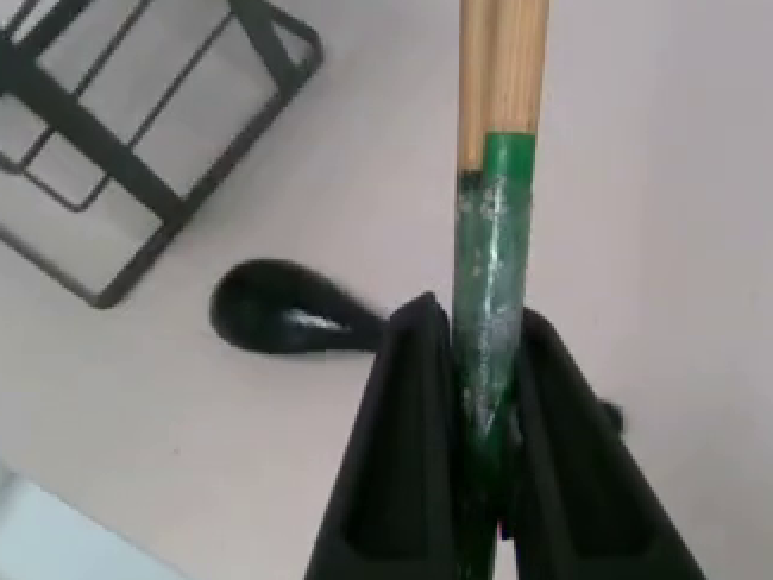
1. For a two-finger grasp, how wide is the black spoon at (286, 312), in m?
about 0.035 m
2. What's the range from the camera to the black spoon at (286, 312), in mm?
about 296 mm
